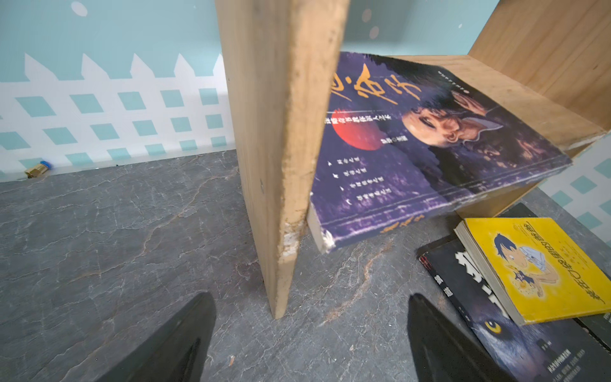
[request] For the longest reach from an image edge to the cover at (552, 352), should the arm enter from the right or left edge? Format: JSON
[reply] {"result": "left"}
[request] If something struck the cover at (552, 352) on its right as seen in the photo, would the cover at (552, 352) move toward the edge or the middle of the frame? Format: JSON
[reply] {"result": "the middle"}
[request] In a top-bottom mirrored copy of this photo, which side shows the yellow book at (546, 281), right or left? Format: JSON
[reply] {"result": "right"}
